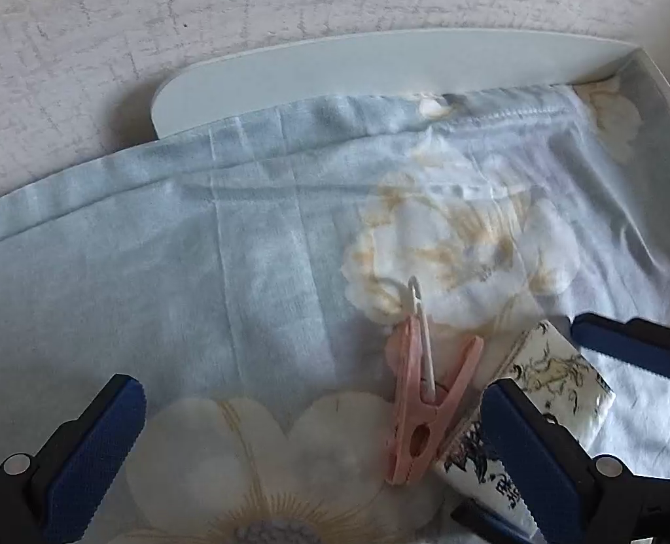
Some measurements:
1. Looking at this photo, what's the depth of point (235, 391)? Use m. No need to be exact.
~0.11 metres
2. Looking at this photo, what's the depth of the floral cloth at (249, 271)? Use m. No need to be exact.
~0.13 metres
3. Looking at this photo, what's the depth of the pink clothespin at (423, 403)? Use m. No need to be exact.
~0.12 metres
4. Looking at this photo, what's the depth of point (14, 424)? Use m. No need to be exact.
~0.10 metres
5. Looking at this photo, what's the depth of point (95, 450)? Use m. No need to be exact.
~0.07 metres
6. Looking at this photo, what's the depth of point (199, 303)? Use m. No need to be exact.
~0.12 metres
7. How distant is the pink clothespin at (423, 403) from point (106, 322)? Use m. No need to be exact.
~0.10 metres
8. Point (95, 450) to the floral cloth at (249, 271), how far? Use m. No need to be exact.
~0.07 metres
